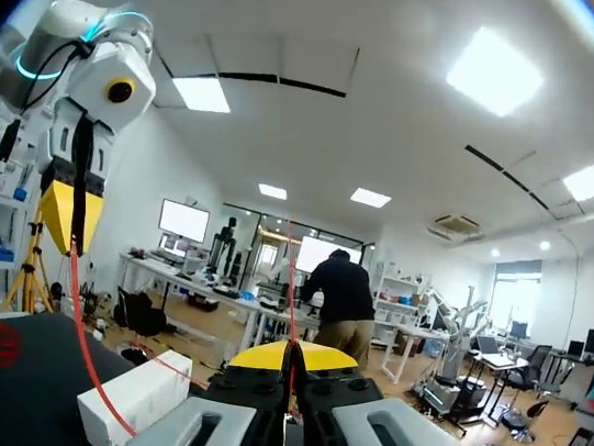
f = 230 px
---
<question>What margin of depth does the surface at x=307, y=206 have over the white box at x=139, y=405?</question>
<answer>Estimated 16.3 feet.</answer>
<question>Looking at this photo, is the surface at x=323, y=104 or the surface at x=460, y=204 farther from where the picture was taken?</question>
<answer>The surface at x=460, y=204, it's more distant.</answer>
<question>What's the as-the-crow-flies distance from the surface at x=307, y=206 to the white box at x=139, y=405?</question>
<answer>Just about 16.5 feet.</answer>
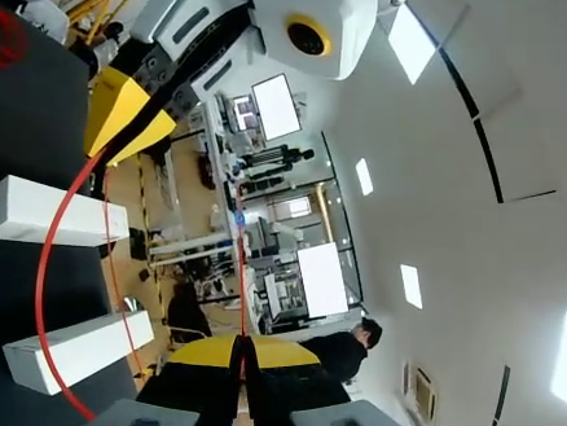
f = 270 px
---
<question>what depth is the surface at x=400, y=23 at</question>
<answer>It's about 6.2 feet away.</answer>
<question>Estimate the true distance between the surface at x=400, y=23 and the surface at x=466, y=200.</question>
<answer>Looks like 5.4 feet.</answer>
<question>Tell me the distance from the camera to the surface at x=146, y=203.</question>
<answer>The depth is 6.9 feet.</answer>
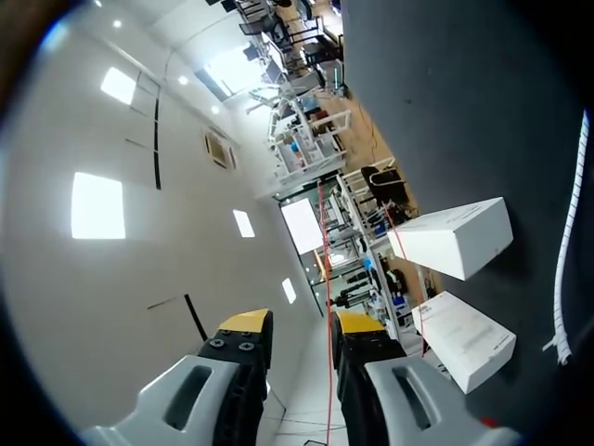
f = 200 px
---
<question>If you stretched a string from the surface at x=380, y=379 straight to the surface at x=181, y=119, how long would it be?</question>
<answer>Close to 12.7 feet.</answer>
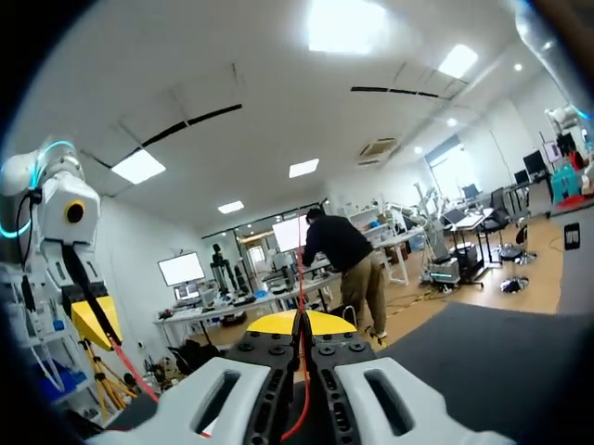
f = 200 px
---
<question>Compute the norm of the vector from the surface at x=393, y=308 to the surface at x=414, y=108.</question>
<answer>Best guess: 10.1 feet.</answer>
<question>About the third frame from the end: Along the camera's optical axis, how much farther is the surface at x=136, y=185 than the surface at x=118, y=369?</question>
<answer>5.2 feet.</answer>
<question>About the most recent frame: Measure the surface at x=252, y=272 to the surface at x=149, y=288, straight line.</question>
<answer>Somewhere around 9.4 feet.</answer>
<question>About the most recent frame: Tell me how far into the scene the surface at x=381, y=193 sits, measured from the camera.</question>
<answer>The camera is 15.9 feet from the surface at x=381, y=193.</answer>
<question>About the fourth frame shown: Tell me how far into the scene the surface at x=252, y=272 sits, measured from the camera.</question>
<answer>Somewhere near 16.3 feet.</answer>
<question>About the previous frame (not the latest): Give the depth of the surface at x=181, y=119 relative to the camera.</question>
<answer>Close to 8.5 feet.</answer>
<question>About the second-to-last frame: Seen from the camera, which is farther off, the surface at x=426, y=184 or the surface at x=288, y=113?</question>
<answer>My answer is the surface at x=288, y=113.</answer>
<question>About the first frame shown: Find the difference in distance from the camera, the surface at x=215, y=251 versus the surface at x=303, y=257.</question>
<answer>I'd say 5.1 feet.</answer>
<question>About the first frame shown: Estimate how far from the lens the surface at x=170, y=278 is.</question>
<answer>I'd say 6.0 feet.</answer>
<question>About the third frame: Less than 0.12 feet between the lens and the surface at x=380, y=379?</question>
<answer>No.</answer>
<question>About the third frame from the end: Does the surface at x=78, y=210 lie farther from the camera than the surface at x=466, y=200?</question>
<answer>No.</answer>
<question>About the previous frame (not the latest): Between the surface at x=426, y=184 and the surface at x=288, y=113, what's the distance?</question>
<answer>They're about 18.0 feet apart.</answer>
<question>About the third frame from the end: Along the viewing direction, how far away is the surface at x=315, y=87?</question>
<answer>The camera is 13.4 feet from the surface at x=315, y=87.</answer>
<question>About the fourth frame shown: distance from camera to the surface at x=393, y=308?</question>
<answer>The surface at x=393, y=308 sits about 6.9 feet away.</answer>
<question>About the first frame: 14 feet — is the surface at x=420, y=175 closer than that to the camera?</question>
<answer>Yes.</answer>
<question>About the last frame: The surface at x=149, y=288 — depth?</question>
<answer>That's 7.8 feet.</answer>
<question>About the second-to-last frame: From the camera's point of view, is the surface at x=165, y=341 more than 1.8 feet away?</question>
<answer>Yes.</answer>
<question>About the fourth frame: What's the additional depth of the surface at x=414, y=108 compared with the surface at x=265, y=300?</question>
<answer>It's 1.9 feet farther away.</answer>
